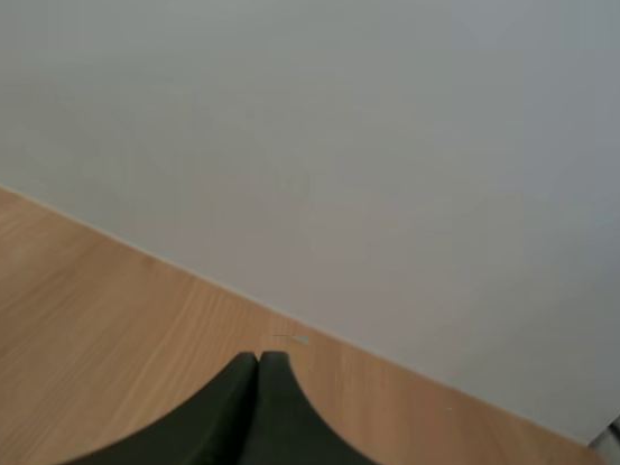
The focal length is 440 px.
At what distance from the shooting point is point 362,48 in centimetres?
34.7

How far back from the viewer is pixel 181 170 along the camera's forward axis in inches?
15.72

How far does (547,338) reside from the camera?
439 mm

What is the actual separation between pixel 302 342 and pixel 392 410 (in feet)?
0.35

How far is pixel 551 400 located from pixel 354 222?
0.998 feet

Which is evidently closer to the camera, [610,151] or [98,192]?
[610,151]

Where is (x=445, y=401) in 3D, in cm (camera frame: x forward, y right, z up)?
(44.4, 14.1, -17.7)

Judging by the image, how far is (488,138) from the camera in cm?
36.5

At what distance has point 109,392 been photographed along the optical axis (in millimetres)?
279

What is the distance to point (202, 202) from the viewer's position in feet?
1.34

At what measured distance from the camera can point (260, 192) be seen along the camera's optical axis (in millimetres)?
401

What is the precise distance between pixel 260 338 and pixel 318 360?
60 mm

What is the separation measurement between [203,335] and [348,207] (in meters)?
0.17

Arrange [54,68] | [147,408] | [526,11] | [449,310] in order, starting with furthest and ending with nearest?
1. [449,310]
2. [54,68]
3. [526,11]
4. [147,408]

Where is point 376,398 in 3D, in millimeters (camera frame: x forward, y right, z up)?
(399, 62, -155)

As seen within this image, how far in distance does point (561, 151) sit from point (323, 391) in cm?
28.8

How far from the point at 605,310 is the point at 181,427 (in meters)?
0.47

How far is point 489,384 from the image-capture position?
465 millimetres

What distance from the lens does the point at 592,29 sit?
329 mm

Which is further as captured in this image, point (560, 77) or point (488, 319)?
point (488, 319)

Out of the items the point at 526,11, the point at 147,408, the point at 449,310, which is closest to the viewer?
the point at 147,408

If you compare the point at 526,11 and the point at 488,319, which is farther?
the point at 488,319

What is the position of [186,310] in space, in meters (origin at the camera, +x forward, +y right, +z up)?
(0.385, -0.110, -0.070)
